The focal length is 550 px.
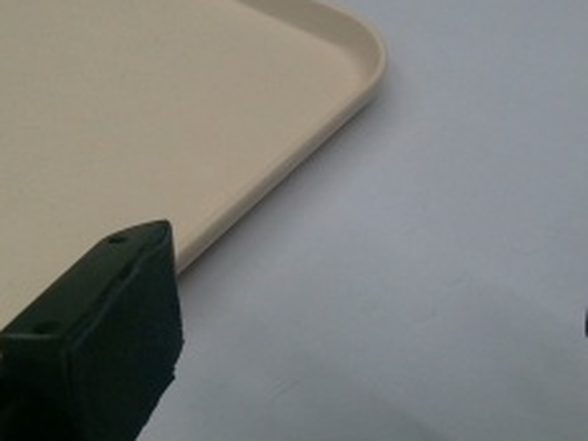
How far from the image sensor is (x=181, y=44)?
0.225 metres

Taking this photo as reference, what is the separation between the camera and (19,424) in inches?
2.62

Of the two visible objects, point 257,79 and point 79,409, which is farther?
point 257,79

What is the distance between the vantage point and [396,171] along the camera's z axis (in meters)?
0.189

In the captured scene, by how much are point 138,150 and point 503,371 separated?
5.21 inches

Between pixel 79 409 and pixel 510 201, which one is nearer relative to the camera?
pixel 79 409

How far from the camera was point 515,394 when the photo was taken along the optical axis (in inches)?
5.52

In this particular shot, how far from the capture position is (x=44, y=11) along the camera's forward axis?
0.235 m

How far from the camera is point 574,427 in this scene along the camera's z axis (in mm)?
135

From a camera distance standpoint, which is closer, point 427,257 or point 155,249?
point 155,249

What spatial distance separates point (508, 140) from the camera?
0.664 feet

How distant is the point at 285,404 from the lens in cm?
13.6

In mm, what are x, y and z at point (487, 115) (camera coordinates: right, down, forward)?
(76, -41, 211)

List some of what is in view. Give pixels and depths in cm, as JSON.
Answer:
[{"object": "tray", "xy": [181, 77], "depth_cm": 21.2}]

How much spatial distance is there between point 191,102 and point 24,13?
0.089m

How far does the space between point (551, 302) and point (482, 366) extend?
0.032 meters

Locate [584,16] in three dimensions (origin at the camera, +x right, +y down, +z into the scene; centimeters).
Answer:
(14.6, -10.3, 26.5)

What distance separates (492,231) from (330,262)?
0.055 meters
